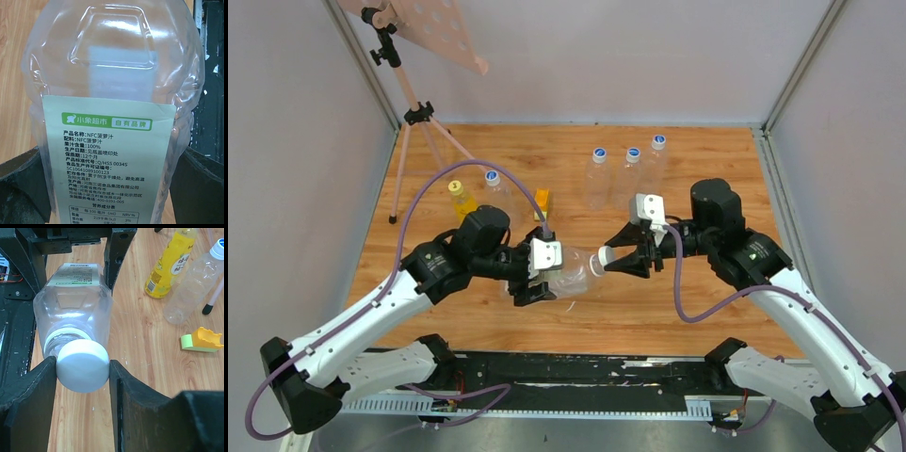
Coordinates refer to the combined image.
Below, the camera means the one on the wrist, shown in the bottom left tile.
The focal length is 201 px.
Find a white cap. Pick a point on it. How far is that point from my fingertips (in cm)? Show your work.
Where the fingertips would meet: pixel (82, 363), depth ≈ 14.9 cm
White cap: pixel (82, 364), depth ≈ 13.8 cm
Ahead = object depth - fingertip depth = 13.8 - 14.9 = -1.1 cm
Right of the fingertips ≈ 0.0 cm
Down from the fingertips ≈ 0.0 cm
Distance = sqrt(ahead^2 + right^2 + down^2) = sqrt((-1.1)^2 + 0.0^2 + 0.0^2) = 1.1 cm
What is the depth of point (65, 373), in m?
0.14
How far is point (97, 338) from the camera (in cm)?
17.4
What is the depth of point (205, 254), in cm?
36.6
